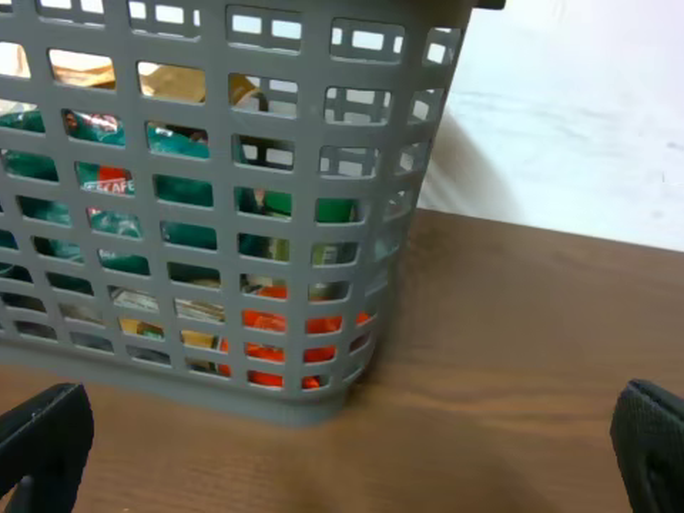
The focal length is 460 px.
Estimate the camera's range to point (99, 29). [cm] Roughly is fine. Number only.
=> 17
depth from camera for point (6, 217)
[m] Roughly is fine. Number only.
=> 0.23
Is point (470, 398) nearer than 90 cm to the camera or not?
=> yes
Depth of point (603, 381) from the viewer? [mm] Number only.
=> 366
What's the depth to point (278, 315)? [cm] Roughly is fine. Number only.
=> 24
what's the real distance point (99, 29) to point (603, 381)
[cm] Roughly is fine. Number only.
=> 40
